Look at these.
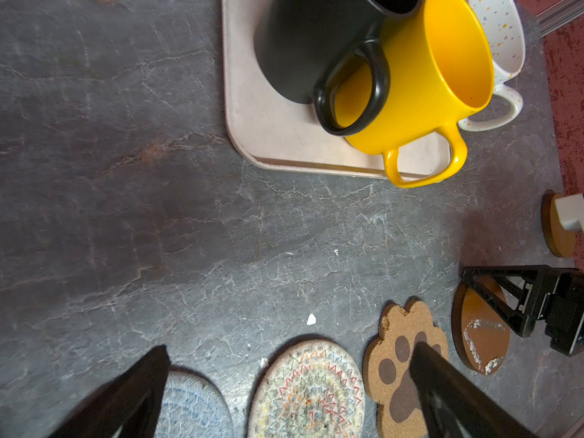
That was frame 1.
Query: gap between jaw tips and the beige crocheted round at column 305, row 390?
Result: 12.4cm
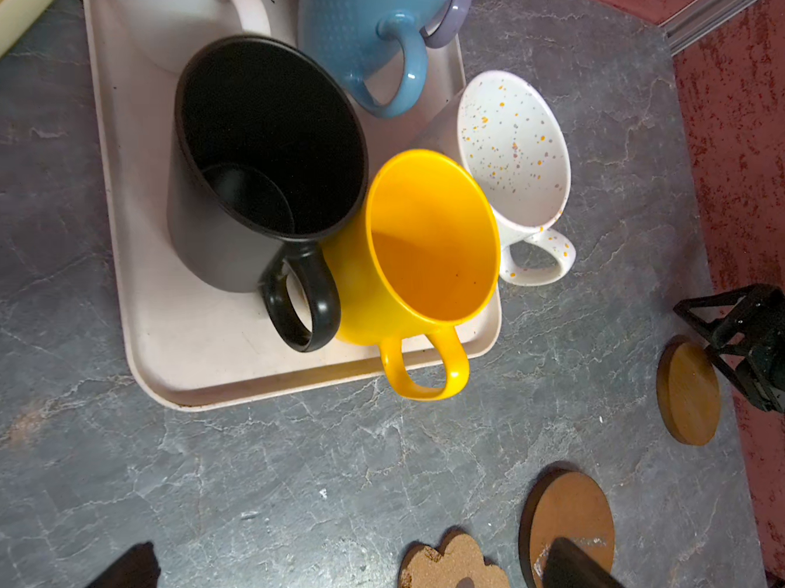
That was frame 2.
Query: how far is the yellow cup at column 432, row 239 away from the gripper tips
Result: 18.8cm
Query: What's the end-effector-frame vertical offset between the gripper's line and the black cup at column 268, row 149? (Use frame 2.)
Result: up: 7.6cm
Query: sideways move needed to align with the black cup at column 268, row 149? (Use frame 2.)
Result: left: 4.5cm
